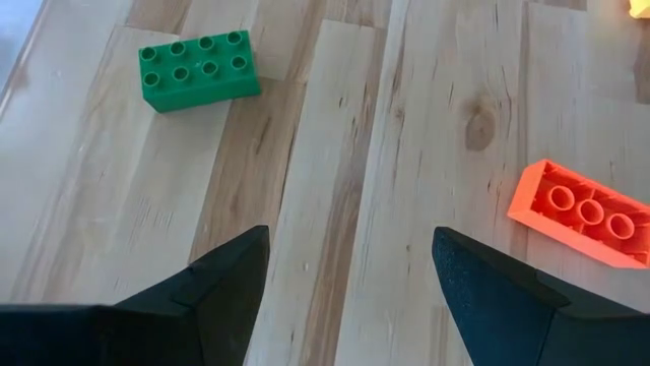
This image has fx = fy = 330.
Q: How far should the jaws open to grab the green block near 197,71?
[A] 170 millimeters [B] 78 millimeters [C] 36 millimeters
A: [C] 36 millimeters
